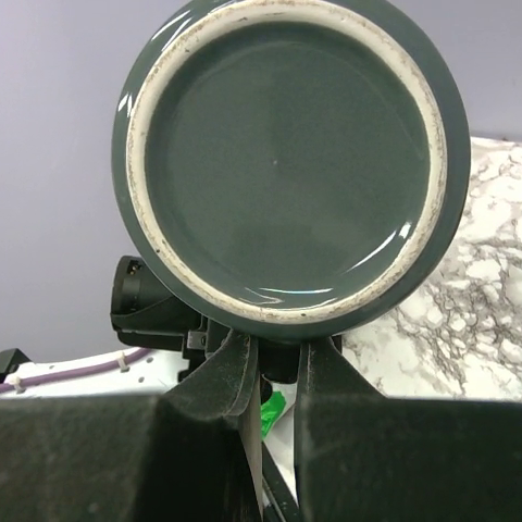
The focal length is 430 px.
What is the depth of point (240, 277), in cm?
10.7
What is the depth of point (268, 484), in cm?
68.6
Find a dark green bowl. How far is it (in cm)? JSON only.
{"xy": [293, 146], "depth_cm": 10.0}
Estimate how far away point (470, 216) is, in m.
0.741
